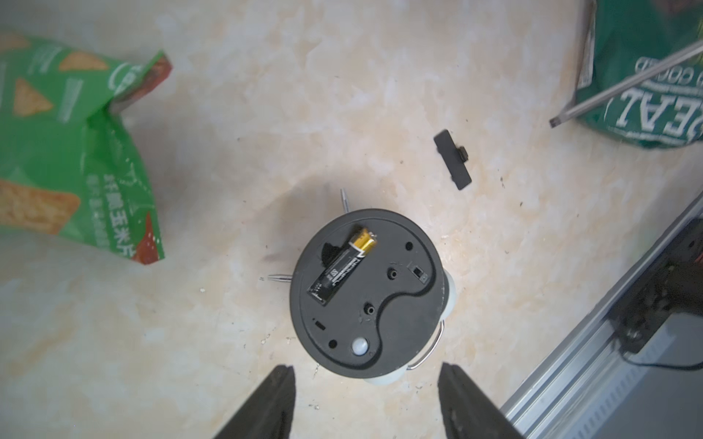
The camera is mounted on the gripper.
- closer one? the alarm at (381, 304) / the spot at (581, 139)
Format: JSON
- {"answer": "alarm at (381, 304)"}
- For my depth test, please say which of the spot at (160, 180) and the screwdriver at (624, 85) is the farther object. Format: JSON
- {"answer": "screwdriver at (624, 85)"}
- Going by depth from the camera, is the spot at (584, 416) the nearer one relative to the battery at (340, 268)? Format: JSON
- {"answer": false}
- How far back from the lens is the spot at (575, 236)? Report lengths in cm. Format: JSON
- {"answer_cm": 28.7}
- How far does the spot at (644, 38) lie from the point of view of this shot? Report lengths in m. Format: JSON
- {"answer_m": 0.242}
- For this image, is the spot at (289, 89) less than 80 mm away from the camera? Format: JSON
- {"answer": false}
